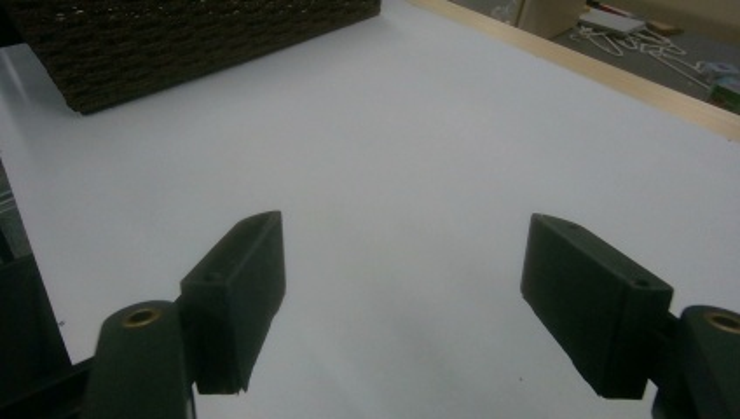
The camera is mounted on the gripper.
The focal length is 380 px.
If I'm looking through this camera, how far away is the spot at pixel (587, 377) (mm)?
~78 millimetres
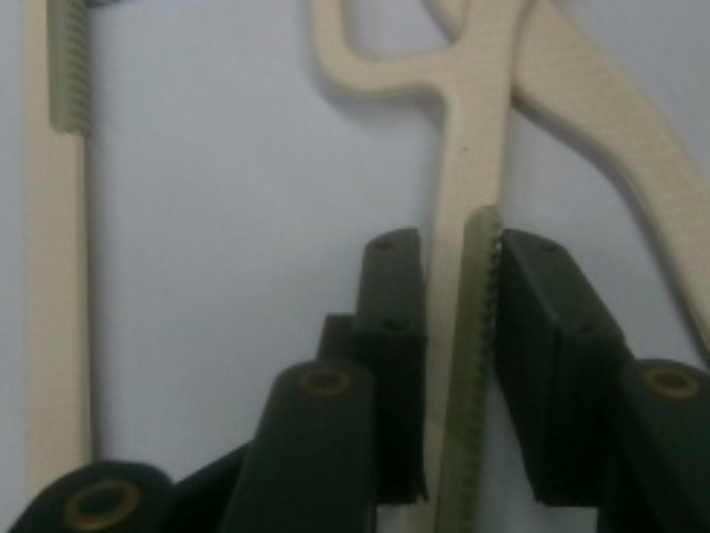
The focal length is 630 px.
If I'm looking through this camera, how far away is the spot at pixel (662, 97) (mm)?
~109 millimetres
